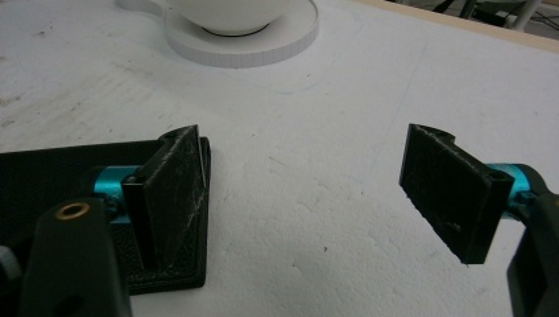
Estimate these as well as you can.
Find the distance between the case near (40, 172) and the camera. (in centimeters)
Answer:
17.2
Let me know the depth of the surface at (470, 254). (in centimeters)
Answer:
7.8
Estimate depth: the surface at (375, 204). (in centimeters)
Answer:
17.8
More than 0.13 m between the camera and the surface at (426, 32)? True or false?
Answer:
True
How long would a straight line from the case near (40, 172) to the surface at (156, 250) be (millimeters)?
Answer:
149
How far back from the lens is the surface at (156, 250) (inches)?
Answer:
3.0
